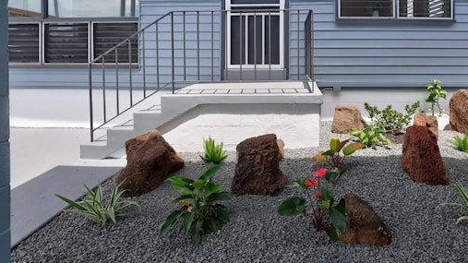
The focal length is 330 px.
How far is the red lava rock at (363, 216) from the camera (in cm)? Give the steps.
Edges: (352, 193), (352, 244)
Physical size ≈ 26.7 cm
Size in pixels = 244 - 193 = 51 px
Depth = focal length · physical size / size in pixels = 330 · 26.7 / 51 = 172.8 cm
